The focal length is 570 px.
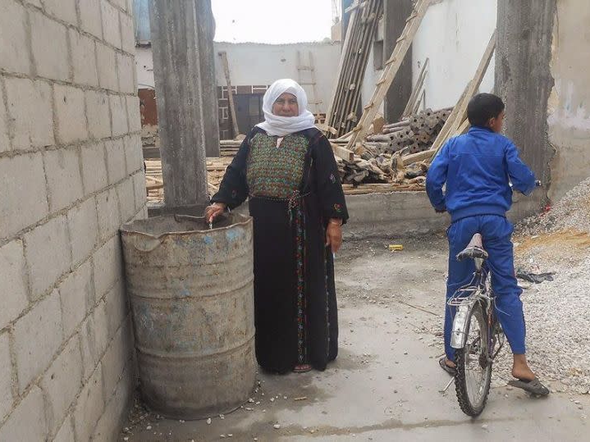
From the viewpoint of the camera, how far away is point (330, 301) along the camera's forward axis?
3.83 meters

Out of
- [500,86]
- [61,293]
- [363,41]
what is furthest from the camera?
[363,41]

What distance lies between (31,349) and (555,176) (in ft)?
21.6

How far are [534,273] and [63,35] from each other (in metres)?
4.68

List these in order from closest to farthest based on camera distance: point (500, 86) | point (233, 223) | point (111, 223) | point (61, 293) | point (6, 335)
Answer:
1. point (6, 335)
2. point (61, 293)
3. point (111, 223)
4. point (233, 223)
5. point (500, 86)

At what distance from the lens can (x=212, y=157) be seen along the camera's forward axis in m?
11.4

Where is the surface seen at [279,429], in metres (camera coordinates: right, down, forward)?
(-0.09, 1.15, 3.15)

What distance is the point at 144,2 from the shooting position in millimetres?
18601

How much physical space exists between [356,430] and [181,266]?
131cm

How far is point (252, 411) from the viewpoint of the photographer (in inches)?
131

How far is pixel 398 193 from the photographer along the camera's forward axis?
7153mm

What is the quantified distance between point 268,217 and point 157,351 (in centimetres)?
107

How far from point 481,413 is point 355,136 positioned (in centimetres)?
613

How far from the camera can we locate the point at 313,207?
12.0 ft

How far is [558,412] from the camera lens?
3207 millimetres

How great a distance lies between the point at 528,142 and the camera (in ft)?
22.5

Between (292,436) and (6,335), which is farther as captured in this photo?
(292,436)

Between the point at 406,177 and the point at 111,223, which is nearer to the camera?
the point at 111,223

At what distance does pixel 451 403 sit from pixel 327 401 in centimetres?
73

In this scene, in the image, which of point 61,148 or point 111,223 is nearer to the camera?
point 61,148

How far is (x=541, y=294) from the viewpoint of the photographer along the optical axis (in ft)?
16.0

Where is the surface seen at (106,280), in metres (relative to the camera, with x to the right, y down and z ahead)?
(-0.96, 0.31, 2.89)

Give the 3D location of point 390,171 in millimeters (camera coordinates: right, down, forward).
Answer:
(1294, -670, 7786)
